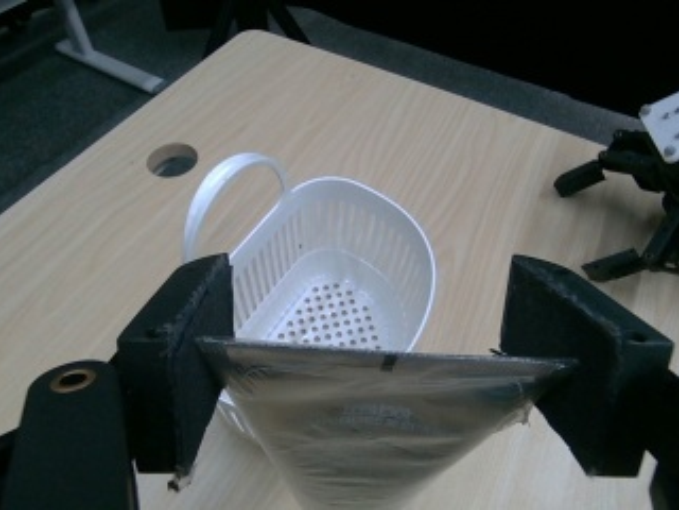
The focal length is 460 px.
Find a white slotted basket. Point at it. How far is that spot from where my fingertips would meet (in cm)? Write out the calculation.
Where the fingertips would meet: at (368, 285), depth ~ 11.4 cm
White slotted basket: at (334, 260), depth ~ 36.3 cm
Forward = object depth - fingertip depth = 36.3 - 11.4 = 24.9 cm
Right of the fingertips ~ -0.6 cm
Down from the fingertips ~ -0.4 cm
Total distance = sqrt(forward**2 + right**2 + down**2) = sqrt(24.9**2 + (-0.6)**2 + (-0.4)**2) = 24.9 cm
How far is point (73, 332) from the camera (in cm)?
34.4
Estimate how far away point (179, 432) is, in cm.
7.0
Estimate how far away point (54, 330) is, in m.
0.34
